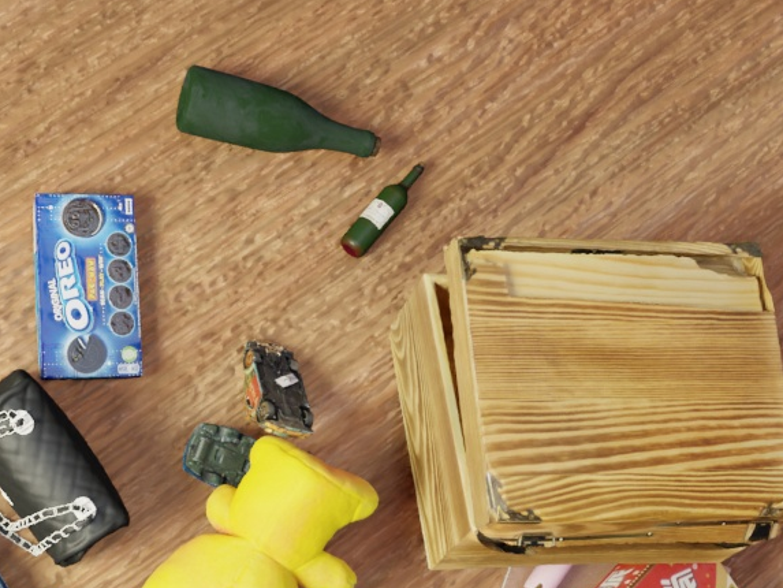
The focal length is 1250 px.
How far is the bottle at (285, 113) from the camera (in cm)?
105.3
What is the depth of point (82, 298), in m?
1.004
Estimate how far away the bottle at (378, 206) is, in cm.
108.8
